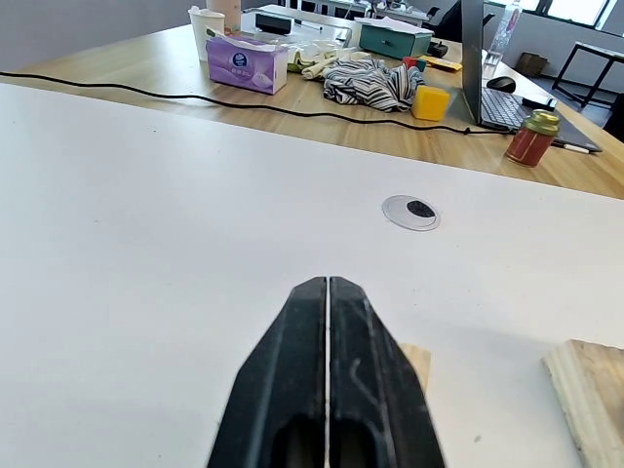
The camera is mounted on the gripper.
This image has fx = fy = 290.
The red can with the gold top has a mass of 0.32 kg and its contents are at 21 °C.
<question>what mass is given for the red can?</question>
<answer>The red can's mass is given as 0.32 kg.</answer>
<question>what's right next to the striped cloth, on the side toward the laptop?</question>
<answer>a yellow block</answer>
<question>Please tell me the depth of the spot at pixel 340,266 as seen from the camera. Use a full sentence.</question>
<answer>The distance from the camera to the spot at pixel 340,266 is 0.242 m.</answer>
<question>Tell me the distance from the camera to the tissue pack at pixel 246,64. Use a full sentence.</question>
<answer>The z-distance from the camera to the tissue pack at pixel 246,64 is 0.542 m.</answer>
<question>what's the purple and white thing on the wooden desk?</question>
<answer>a pack of tissues</answer>
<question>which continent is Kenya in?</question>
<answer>Kenya is in Africa.</answer>
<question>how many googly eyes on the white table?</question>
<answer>one</answer>
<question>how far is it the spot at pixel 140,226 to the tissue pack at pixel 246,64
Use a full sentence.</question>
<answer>The straight-line distance between the spot at pixel 140,226 and the tissue pack at pixel 246,64 is 0.444 m.</answer>
